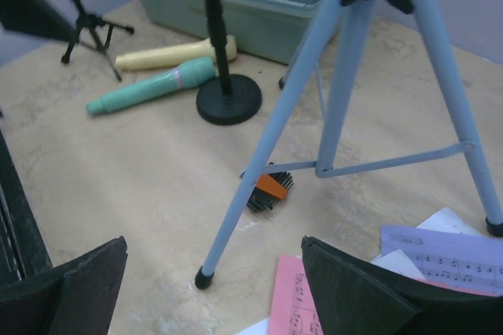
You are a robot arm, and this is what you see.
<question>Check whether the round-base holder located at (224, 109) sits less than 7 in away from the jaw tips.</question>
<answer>No.</answer>
